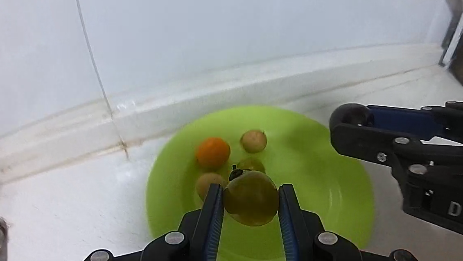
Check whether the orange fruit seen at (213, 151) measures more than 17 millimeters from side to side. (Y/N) Y
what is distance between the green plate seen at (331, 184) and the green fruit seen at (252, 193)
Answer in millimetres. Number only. 159
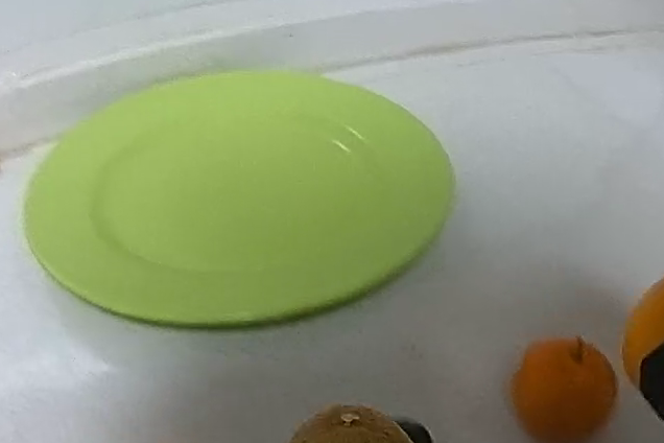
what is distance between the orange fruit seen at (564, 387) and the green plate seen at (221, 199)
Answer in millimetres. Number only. 197
